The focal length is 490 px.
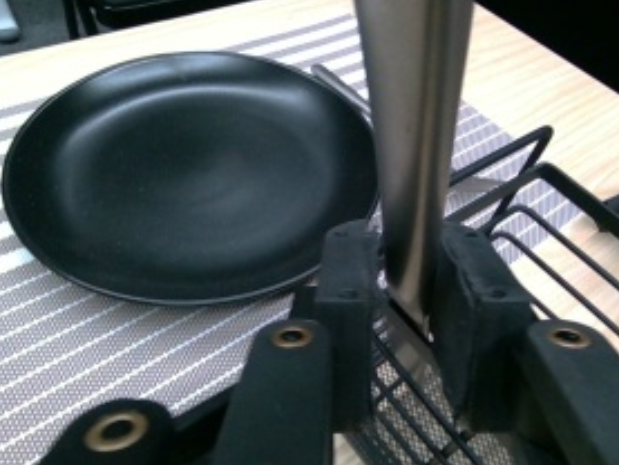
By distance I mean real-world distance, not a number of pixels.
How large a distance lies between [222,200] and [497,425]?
0.240 m

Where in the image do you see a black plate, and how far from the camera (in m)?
[186,173], 0.309 m

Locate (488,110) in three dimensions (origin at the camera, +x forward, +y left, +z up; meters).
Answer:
(0.381, -0.145, 0.099)

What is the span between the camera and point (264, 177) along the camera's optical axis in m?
0.309

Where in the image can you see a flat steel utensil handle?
[414,115]

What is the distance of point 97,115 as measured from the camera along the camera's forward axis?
0.324 meters

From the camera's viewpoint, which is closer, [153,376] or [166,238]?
[153,376]

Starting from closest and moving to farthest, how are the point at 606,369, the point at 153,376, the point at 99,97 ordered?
the point at 606,369 → the point at 153,376 → the point at 99,97

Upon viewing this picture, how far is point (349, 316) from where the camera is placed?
7.5 centimetres

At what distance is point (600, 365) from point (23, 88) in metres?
0.401

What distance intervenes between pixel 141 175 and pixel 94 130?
46mm

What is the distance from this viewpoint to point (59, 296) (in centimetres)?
25.9

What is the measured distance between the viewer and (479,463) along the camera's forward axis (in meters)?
0.199

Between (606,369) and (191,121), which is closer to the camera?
(606,369)

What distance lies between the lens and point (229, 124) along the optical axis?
0.335 meters

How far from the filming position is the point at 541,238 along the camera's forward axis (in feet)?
0.985

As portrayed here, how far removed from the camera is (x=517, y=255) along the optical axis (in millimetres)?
291

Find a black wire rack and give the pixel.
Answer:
[602, 249]

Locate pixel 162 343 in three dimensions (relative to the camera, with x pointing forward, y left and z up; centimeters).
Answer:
(24.5, 7.1, -5.4)

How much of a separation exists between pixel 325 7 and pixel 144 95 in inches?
8.52
